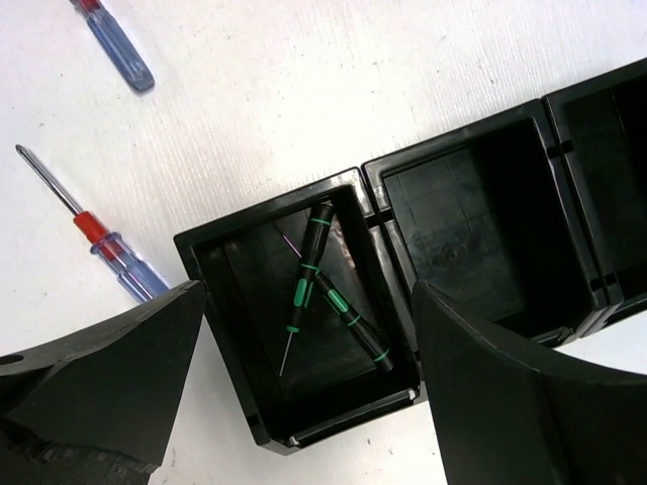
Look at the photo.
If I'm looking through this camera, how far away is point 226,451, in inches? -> 12.8in
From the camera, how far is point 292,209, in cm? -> 24.9cm
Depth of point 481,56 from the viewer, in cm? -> 31.5cm
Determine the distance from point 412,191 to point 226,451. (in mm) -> 262mm
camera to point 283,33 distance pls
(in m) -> 0.307m
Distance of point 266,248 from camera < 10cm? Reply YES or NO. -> NO
